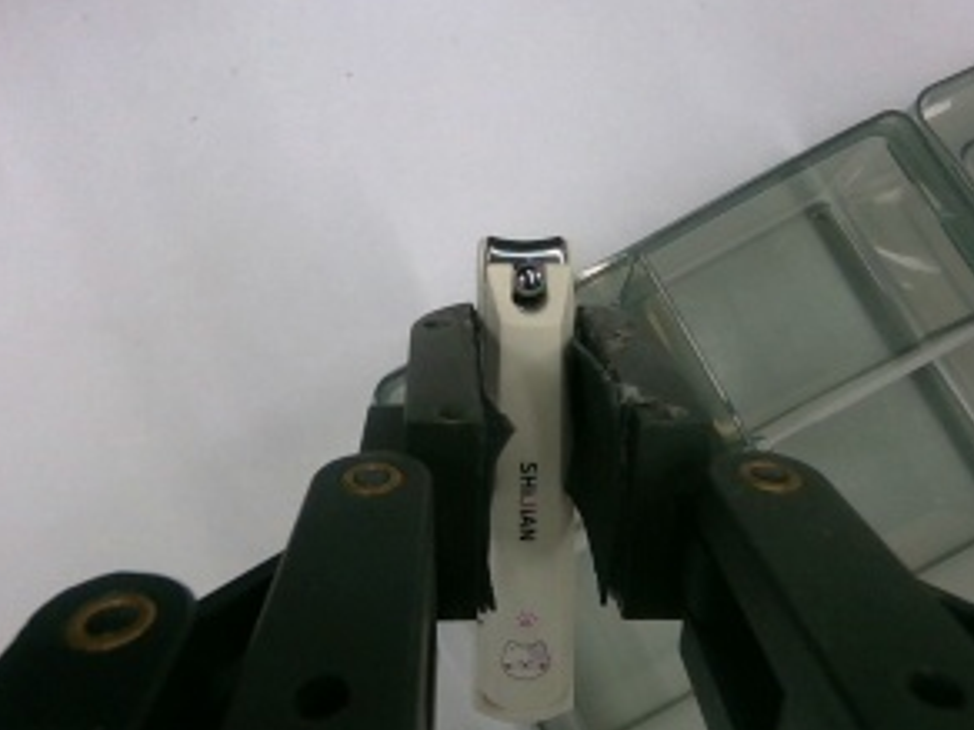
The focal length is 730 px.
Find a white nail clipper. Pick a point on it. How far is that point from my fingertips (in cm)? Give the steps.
Where the fingertips would meet: at (529, 425), depth ≈ 11.2 cm
White nail clipper: at (525, 288), depth ≈ 9.7 cm
Forward = object depth - fingertip depth = 9.7 - 11.2 = -1.5 cm
Right of the fingertips ≈ -0.2 cm
Down from the fingertips ≈ -1.9 cm
Total distance = sqrt(forward^2 + right^2 + down^2) = sqrt((-1.5)^2 + (-0.2)^2 + (-1.9)^2) = 2.4 cm
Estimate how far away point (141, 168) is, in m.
0.21
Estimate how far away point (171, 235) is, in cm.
21.0
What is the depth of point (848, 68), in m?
0.20
